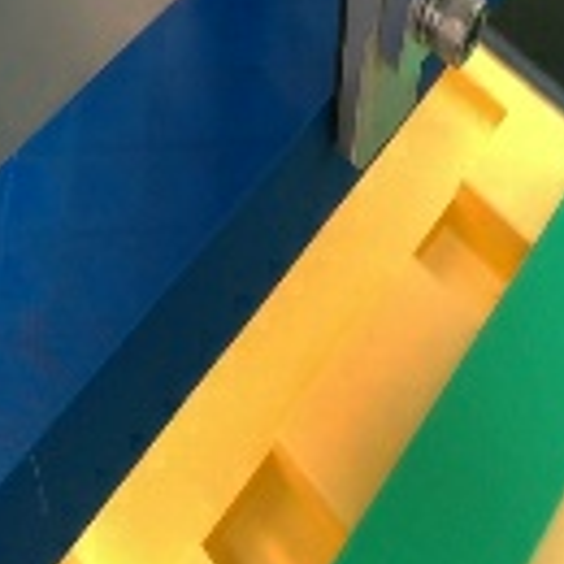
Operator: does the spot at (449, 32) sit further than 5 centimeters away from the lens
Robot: Yes
